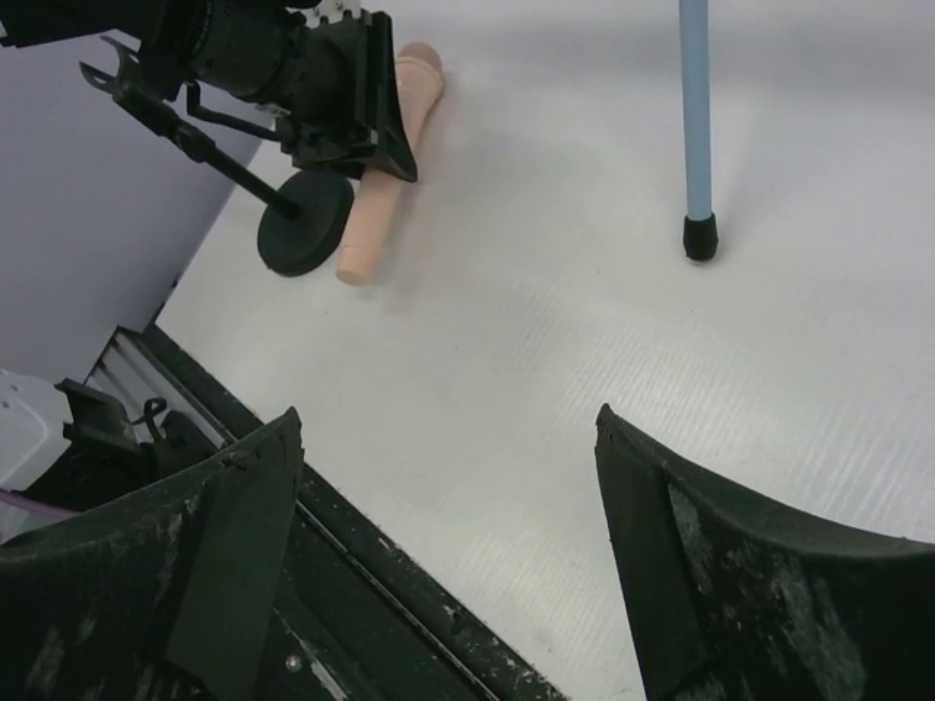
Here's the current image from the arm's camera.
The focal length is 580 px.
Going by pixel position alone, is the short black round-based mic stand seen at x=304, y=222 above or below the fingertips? The short black round-based mic stand seen at x=304, y=222 appears above the fingertips in the photo.
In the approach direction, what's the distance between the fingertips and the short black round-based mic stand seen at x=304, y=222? Something like 356 millimetres.
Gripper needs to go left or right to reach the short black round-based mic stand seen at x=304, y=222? The answer is left.
